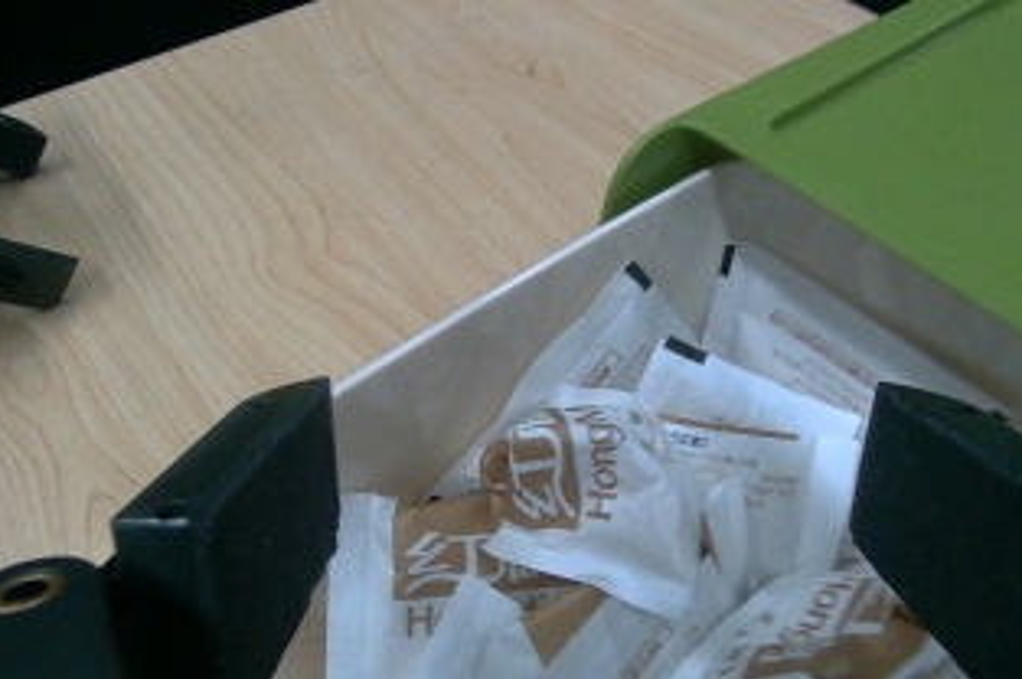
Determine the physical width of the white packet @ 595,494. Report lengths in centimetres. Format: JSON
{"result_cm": 4}
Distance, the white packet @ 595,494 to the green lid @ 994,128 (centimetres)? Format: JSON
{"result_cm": 11}
